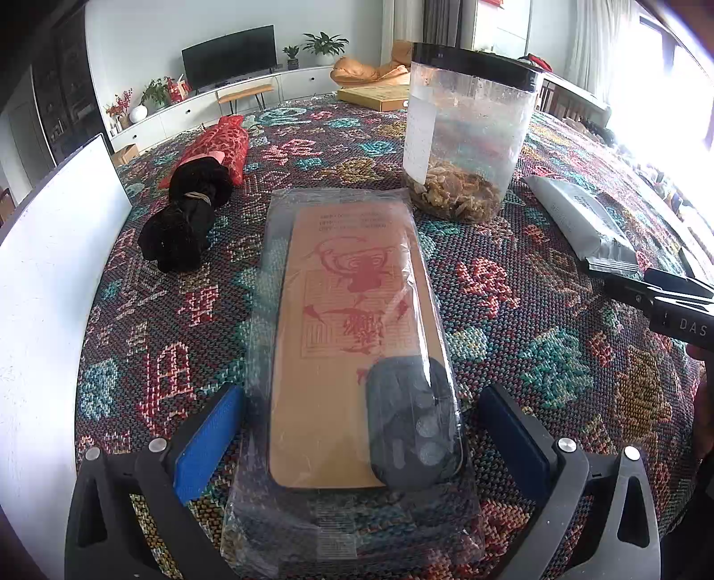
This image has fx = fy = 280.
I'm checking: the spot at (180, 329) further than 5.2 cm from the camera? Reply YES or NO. YES
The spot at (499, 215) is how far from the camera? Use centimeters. 18.8 cm
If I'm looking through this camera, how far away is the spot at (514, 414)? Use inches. 3.2 in
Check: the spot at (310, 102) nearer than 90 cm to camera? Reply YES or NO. YES
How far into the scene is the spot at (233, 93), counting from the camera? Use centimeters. 166.0 cm
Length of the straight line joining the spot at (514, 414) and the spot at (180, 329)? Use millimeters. 163 mm
